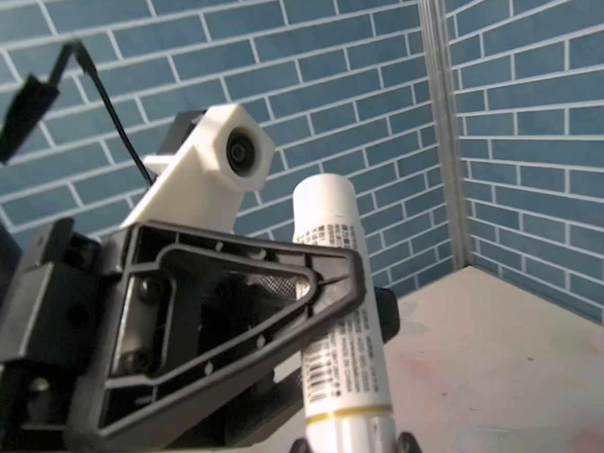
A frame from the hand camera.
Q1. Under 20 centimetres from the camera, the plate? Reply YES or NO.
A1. I don't see a plate.

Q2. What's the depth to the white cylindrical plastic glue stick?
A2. Approximately 9.2 centimetres

